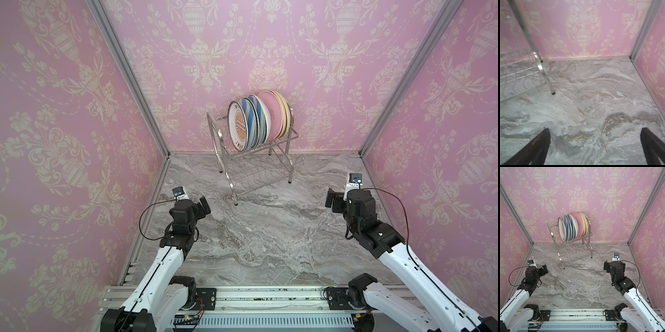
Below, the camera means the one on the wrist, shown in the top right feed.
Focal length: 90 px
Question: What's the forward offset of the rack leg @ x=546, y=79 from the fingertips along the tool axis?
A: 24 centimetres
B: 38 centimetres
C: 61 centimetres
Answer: A

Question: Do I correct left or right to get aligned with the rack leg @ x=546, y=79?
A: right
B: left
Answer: B

